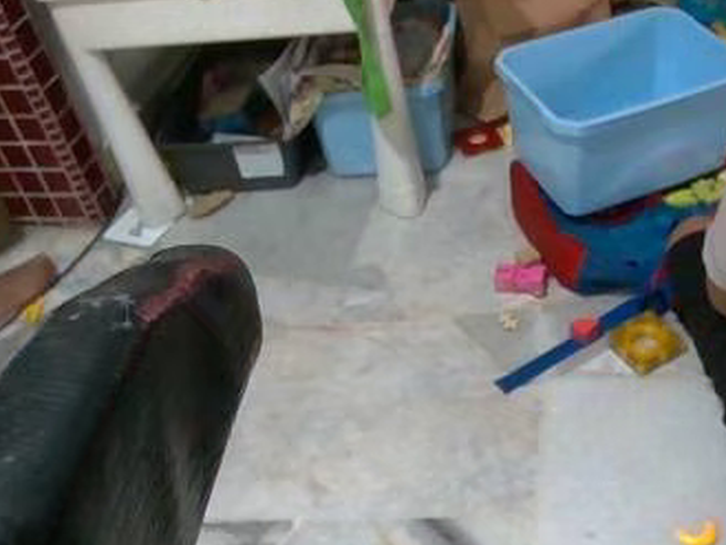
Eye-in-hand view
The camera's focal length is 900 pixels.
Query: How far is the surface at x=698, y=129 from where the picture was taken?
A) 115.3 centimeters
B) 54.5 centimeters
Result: A
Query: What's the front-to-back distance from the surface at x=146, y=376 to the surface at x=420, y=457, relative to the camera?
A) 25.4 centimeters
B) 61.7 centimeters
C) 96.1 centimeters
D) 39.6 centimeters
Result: C
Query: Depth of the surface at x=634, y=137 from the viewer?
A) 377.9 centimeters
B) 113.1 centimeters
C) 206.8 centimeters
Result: B
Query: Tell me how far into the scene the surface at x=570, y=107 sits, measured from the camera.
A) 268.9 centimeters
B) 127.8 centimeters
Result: B
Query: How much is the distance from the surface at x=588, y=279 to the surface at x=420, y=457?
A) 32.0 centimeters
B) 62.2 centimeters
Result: A
